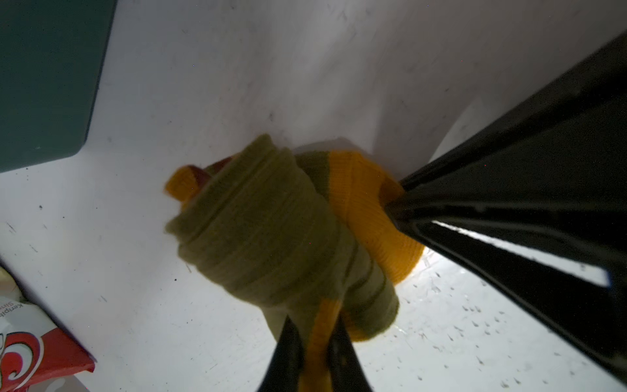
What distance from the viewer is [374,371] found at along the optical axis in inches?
5.70

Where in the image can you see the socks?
(271, 230)

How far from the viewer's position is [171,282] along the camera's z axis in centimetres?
18.6

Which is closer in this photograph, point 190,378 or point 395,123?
point 395,123

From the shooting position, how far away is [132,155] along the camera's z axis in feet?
0.497

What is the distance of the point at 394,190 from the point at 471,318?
79 millimetres

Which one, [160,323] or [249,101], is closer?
[249,101]

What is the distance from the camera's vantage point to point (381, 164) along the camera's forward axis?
102 mm

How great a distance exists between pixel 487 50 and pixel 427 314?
0.116 metres

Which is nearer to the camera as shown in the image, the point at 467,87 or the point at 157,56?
the point at 467,87

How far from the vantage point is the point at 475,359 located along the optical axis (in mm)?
118

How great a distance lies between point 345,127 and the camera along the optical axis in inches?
3.98

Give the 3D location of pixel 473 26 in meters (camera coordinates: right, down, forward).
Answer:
(0.056, -0.053, 0.076)

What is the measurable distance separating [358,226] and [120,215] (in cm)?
19.4

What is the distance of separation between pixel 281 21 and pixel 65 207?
25.5cm

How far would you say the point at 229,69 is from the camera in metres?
0.108

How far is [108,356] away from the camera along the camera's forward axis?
0.950ft

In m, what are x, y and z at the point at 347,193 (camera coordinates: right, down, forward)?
(0.015, 0.001, 0.095)
